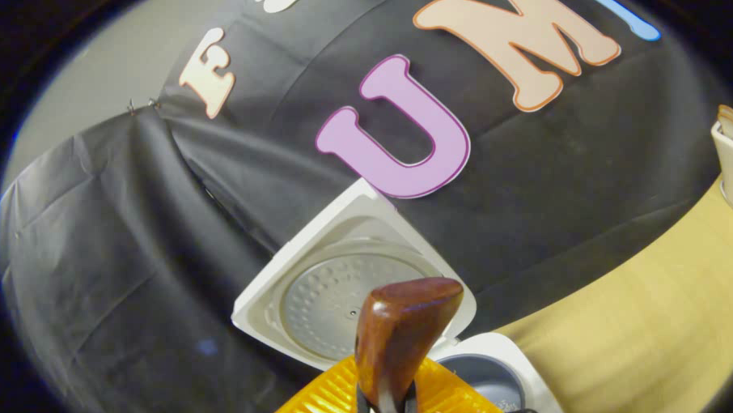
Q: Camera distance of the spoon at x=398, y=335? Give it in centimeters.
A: 6.6 centimeters
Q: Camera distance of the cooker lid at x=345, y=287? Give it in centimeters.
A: 24.1 centimeters
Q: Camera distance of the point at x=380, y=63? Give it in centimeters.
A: 39.1 centimeters
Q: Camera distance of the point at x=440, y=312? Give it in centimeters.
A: 6.8 centimeters
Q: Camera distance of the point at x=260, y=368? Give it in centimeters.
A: 53.4 centimeters
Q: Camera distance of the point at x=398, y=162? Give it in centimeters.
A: 47.6 centimeters
